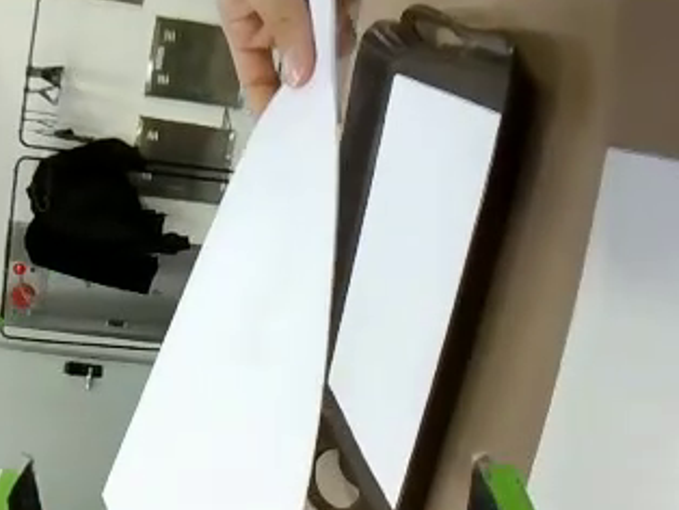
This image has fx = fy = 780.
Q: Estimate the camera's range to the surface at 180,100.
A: About 408 centimeters from the camera.
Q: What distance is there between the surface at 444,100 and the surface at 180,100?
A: It's about 371 centimeters.
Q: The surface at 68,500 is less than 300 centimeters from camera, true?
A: No
